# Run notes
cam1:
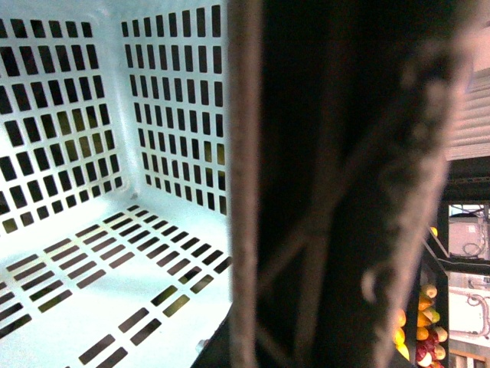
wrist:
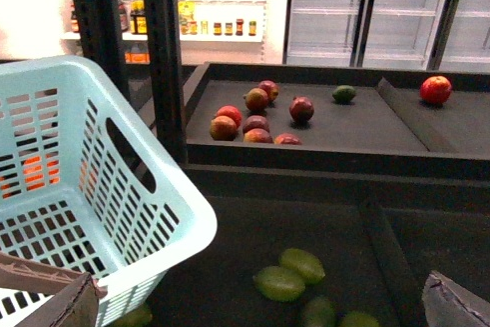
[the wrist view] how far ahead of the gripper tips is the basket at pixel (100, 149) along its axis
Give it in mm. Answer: About 355 mm.
